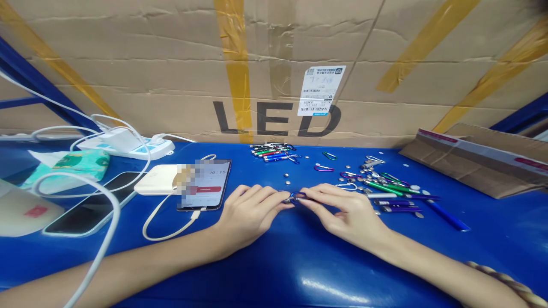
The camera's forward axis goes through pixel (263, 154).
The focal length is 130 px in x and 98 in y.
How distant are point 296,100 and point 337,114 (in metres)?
0.12

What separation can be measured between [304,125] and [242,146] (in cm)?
20.2

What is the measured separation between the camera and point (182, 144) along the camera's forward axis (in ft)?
1.47

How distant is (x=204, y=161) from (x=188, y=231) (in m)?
0.19

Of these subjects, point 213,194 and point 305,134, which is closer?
point 213,194

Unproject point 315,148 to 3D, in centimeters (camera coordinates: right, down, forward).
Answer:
(16.3, -2.4, 42.1)

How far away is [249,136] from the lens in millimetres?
419

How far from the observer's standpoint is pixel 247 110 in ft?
1.16

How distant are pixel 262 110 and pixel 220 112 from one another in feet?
0.37

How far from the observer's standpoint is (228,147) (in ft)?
1.40

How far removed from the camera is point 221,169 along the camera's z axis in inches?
12.36

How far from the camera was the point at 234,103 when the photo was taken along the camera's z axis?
0.34 meters

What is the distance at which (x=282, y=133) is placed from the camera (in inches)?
15.85

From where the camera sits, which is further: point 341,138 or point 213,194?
point 341,138

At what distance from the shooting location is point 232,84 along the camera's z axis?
0.30m

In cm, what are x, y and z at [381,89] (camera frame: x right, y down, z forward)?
(25.3, -18.4, 28.8)

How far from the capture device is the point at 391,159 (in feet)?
1.23

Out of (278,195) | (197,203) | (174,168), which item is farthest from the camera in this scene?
(174,168)

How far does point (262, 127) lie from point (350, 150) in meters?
0.28

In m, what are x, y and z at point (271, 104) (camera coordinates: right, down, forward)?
(0.021, -0.163, 0.334)

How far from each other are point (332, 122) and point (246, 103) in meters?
0.24

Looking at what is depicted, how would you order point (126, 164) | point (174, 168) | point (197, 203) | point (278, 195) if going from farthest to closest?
1. point (126, 164)
2. point (174, 168)
3. point (197, 203)
4. point (278, 195)

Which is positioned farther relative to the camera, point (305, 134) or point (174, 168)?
point (305, 134)
